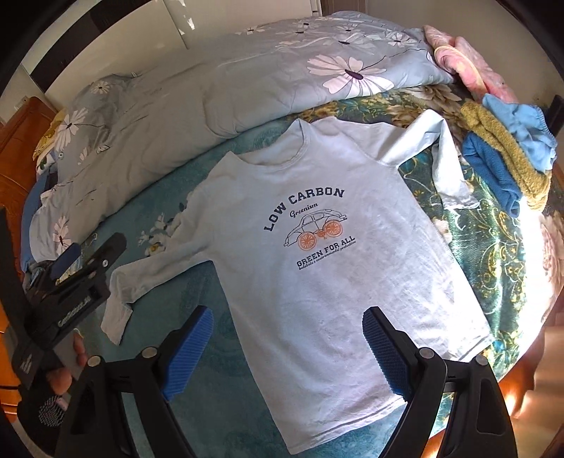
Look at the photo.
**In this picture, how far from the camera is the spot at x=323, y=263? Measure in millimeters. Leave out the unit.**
267

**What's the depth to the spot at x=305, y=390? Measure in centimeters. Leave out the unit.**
22.7

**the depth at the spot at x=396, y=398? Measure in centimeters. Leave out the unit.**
19.4

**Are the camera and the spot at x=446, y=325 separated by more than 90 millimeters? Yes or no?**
Yes.

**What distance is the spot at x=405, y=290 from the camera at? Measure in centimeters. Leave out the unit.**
24.3

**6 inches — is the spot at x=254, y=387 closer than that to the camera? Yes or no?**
No.

